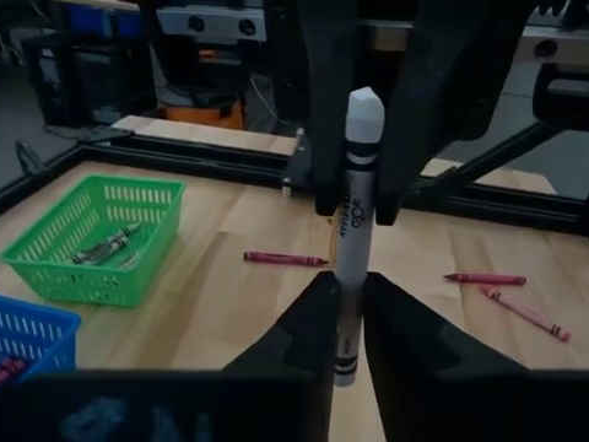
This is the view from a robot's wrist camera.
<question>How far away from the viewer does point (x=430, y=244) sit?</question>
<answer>47.7 cm.</answer>
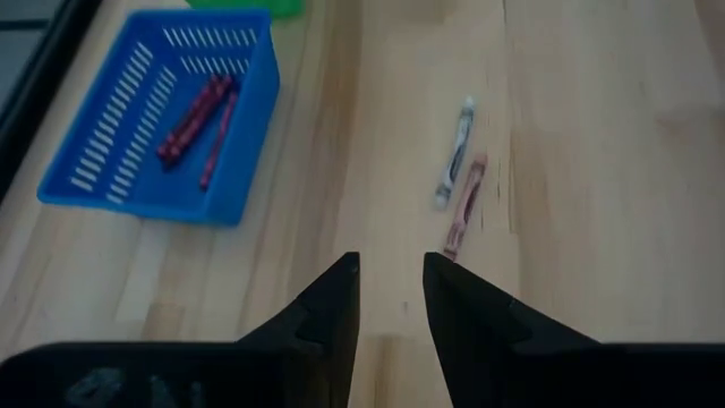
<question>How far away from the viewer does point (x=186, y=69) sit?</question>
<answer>29.8 cm.</answer>
